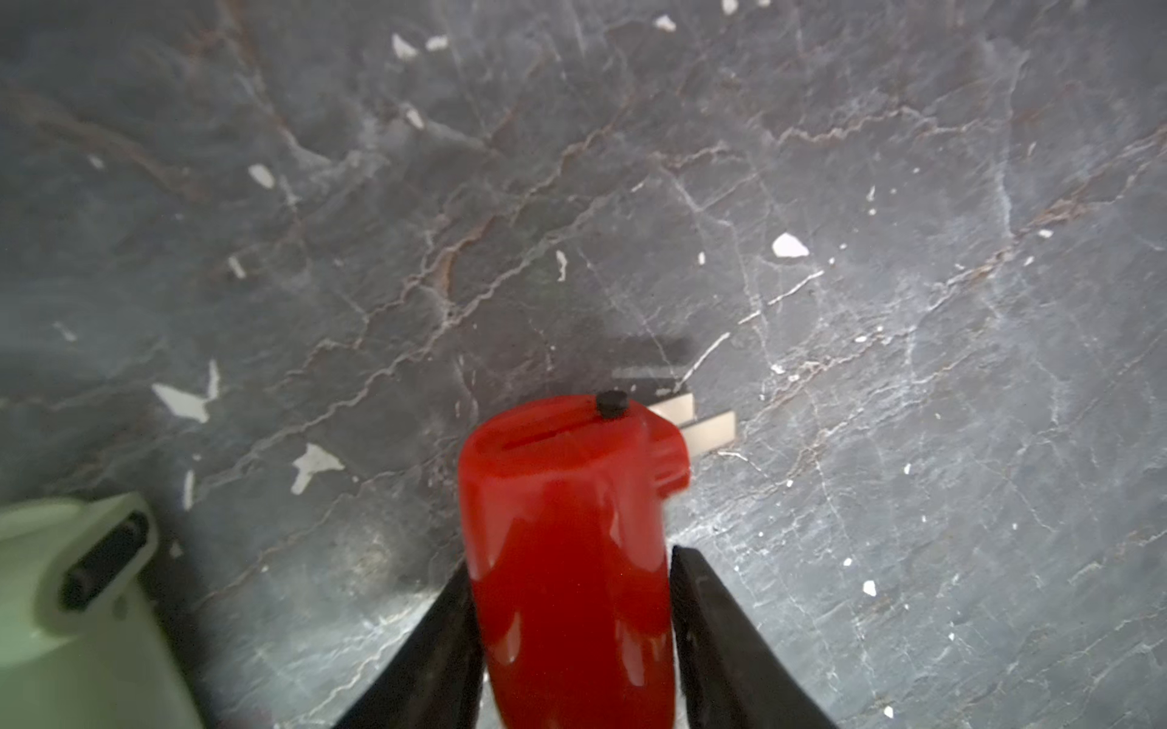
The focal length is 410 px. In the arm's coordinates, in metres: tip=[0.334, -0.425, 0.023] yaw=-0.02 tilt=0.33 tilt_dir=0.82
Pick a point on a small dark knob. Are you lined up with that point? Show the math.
Small dark knob: at (605, 398)
Going straight down, the gripper lands at: (583, 578)
Gap right in the image ≈ 0.004 m
Gap up in the image ≈ 0.042 m
Image right, in the arm's axes = (cos(yaw), sin(yaw)) = (cos(-0.02), sin(-0.02)) = (1.000, -0.020)
Image up, in the arm's axes = (-sin(yaw), cos(yaw)) = (0.020, 1.000)
Move = gap right * image right + gap up * image up = 0.004 * (1.000, -0.020) + 0.042 * (0.020, 1.000) = (0.005, 0.042) m
New position = tip + move = (0.334, -0.425) + (0.005, 0.042) = (0.339, -0.383) m
Distance to move = sqrt(0.005^2 + 0.042^2) = 0.042 m
Lined up (within 0.02 m)? 0.042 >= 0.02, so no
